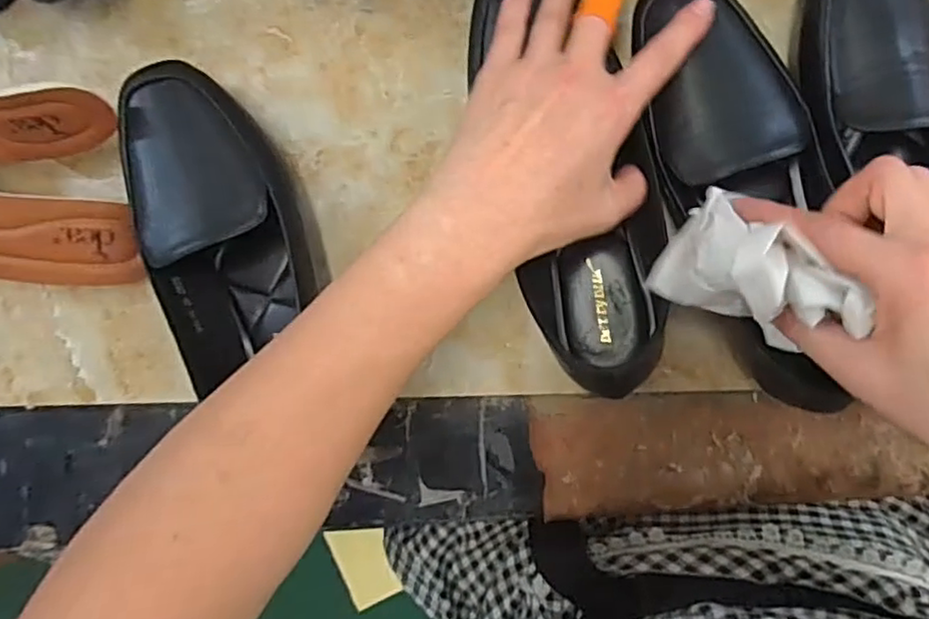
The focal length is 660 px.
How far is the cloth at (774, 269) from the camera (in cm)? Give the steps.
Opposite edges: (673, 236), (870, 334)
Real size ≈ 9.8 cm
Apparent size = √((870 − 673)² + (334 − 236)²) = 220 px
Distance from the camera = focal length × real size / apparent size = 660 × 9.8 / 220 = 29.4 cm
